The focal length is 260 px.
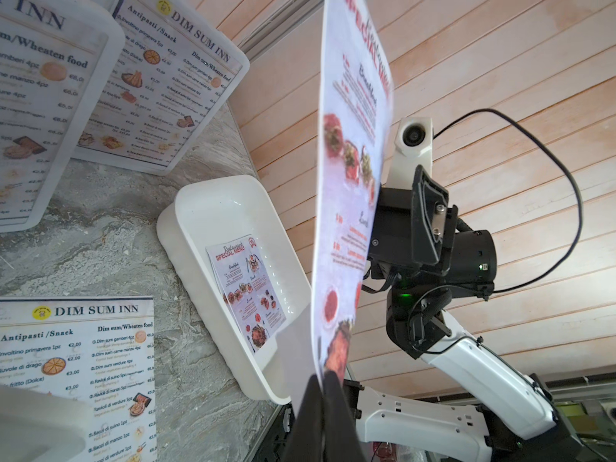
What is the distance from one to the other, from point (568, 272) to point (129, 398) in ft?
2.753

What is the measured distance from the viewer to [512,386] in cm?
31.1

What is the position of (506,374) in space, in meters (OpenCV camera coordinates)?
(0.258, 0.175, 0.316)

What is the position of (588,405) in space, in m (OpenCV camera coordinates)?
(0.630, 0.366, 0.531)

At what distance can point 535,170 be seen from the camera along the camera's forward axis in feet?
1.785

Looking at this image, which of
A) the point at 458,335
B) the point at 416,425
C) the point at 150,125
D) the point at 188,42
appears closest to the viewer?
the point at 188,42

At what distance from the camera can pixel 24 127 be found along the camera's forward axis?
20.2 cm

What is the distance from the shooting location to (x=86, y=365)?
0.914 feet

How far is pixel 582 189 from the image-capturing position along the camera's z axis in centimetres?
52.0

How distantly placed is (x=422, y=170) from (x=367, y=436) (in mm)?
407

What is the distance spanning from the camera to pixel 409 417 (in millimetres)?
391

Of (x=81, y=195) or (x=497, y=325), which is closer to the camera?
(x=81, y=195)

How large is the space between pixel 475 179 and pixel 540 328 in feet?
1.237

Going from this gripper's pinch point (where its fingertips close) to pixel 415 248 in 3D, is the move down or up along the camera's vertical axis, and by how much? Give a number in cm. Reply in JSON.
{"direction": "up", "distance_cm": 3.9}

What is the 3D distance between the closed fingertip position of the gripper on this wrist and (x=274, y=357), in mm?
452

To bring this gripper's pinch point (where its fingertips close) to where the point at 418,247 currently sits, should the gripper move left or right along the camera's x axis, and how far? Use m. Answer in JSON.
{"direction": "right", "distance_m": 0.080}

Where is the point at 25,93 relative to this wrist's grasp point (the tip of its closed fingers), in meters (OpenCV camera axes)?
(-0.193, -0.138, 0.092)

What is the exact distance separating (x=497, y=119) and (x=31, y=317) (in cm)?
80.2

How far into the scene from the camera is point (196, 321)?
0.400 m

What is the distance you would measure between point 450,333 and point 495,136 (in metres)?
0.471

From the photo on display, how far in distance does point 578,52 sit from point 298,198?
667mm

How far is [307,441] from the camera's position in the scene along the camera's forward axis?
2.48 inches

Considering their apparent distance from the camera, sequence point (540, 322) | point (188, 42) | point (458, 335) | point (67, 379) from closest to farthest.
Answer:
point (67, 379) → point (188, 42) → point (458, 335) → point (540, 322)

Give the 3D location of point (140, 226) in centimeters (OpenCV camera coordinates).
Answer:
(-23.1, -0.6, 37.8)

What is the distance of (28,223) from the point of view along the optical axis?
26.9 cm

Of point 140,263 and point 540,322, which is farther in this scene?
point 540,322

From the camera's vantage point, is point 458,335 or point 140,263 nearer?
point 458,335
